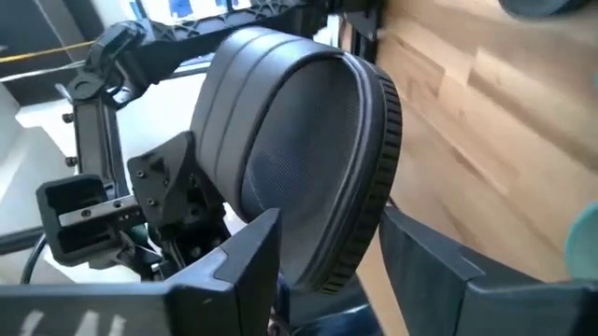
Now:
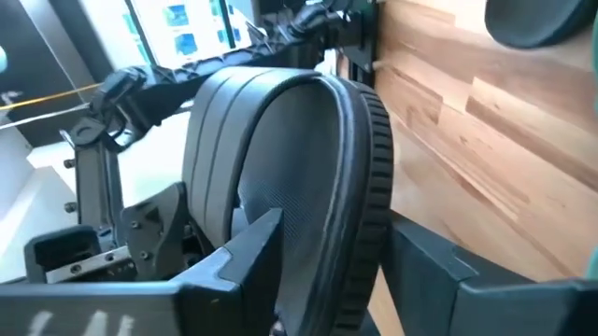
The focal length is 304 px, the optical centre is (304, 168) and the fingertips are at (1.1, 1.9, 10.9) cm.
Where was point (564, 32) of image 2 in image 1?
[576, 2]
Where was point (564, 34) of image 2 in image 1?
[576, 4]
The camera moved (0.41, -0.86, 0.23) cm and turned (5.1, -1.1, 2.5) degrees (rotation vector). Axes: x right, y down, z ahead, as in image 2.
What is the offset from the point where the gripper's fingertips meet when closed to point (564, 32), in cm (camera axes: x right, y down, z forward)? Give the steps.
Same point in image 1: (576, 2)
Lens distortion: small
With the camera's turn undone = (576, 2) rotated by (-5.1, 1.1, -2.5) degrees = (567, 22)
Shift in y = 22 − 32 = -10 px
Pixels from centre = 22 − 168 = -146 px
Depth = (focal length × move down − pixels from centre × move ahead) / shift = (304 × (-0.86) − (-146) × 0.23) / (-10) = (-261.44 − (-33.58)) / (-10) = -227.86 / (-10) = 22.8 cm
Right of the camera ≈ 19.7 cm
Down from the camera ≈ -10.3 cm
Offset = (right, down, depth) − fingertips = (19.7, -10.3, 22.8) − (1.1, 1.9, 10.9) = (18.6, -12.2, 11.9) cm
Would closing now pinch that exact spot? no
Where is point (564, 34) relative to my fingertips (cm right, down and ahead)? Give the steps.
Same point in image 1: (576, 4)
Lens distortion: small
With the camera's turn undone = (576, 4) rotated by (-5.1, 1.1, -2.5) degrees = (568, 24)
Shift in y = 24 − 34 = -10 px
Pixels from centre = 24 − 168 = -144 px
Depth = (focal length × move down − pixels from centre × move ahead) / shift = (304 × (-0.86) − (-144) × 0.23) / (-10) = (-261.44 − (-33.12)) / (-10) = -228.32 / (-10) = 22.8 cm
Right of the camera ≈ 19.7 cm
Down from the camera ≈ -10.2 cm
Offset = (right, down, depth) − fingertips = (19.7, -10.2, 22.8) − (1.1, 1.9, 10.9) = (18.6, -12.1, 11.9) cm
Would closing now pinch that exact spot? no
